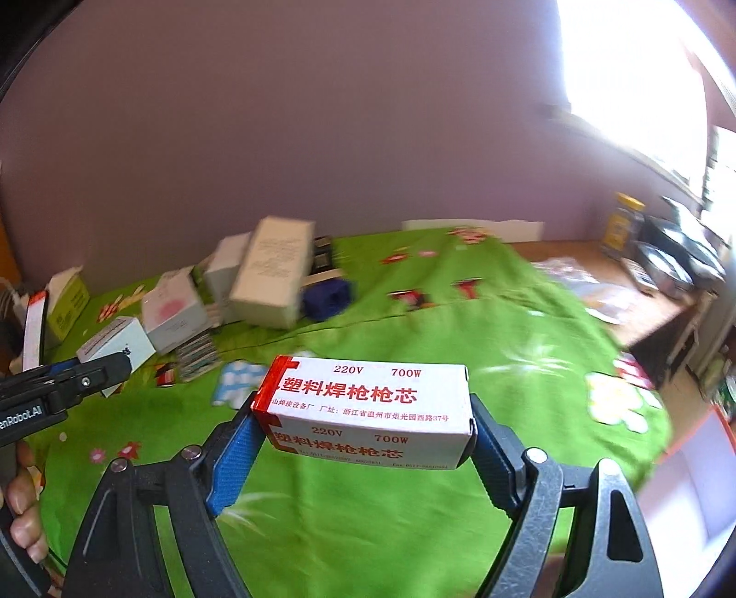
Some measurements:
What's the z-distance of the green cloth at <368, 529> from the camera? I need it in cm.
Approximately 12.4 cm.
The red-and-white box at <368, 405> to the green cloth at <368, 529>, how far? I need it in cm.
~9.5 cm
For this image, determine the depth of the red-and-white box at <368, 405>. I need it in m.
Maybe 0.088 m.
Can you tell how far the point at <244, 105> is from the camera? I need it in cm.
The camera is 27.1 cm from the point at <244, 105>.
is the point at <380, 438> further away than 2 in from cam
Yes
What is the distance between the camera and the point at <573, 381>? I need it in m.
0.186 m, roughly.
